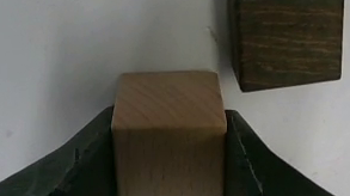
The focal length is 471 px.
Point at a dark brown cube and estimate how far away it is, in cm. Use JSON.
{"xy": [287, 30], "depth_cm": 12.9}
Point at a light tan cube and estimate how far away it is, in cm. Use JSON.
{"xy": [169, 141], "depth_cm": 12.4}
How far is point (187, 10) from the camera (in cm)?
13.9
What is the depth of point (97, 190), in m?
0.107
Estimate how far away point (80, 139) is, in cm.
11.3
